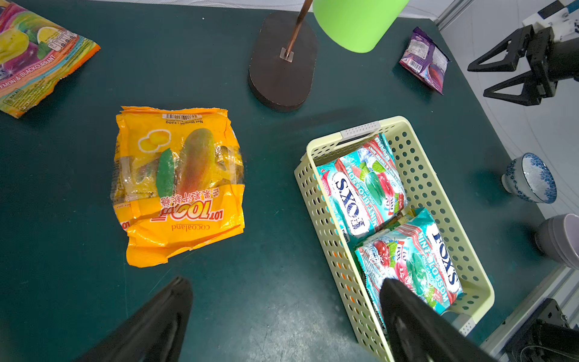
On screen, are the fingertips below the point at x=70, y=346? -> no
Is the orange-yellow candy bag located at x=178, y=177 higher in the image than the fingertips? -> yes
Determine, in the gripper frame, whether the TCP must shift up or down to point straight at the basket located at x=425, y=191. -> down
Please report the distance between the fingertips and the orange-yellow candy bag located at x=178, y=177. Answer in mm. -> 203
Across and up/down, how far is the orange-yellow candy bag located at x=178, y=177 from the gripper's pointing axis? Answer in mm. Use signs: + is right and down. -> -130, 25
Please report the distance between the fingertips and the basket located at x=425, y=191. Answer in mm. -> 344
